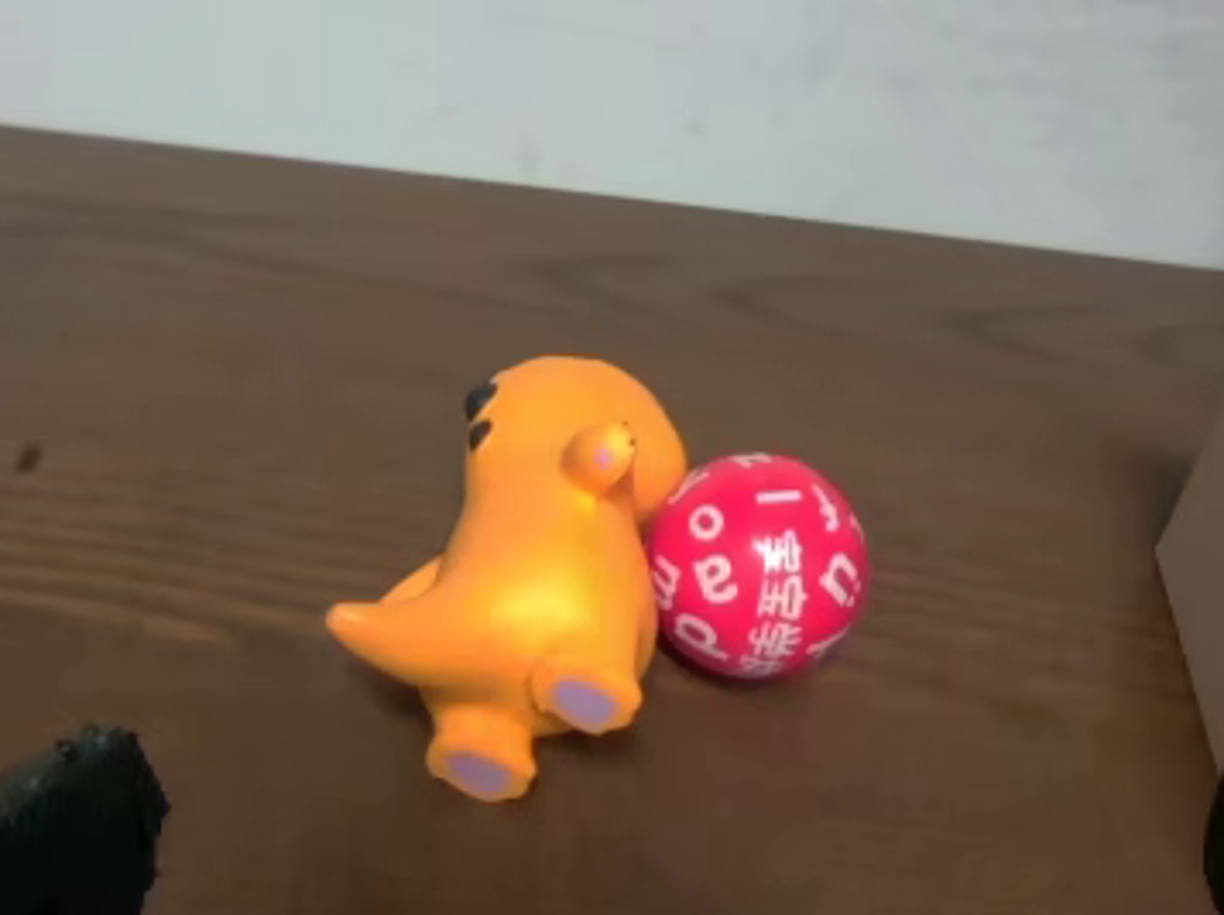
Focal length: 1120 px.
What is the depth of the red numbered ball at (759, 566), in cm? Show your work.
Physical size ≈ 5.9 cm
Opposite edges: (739, 458), (780, 674)
Size in pixels = √((780 - 739)² + (674 - 458)²) = 220 px
Distance = focal length × physical size / size in pixels = 1120 × 5.9 / 220 = 30.0 cm
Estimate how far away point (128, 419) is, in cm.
39.6
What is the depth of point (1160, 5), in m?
0.55
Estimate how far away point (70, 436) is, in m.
0.39
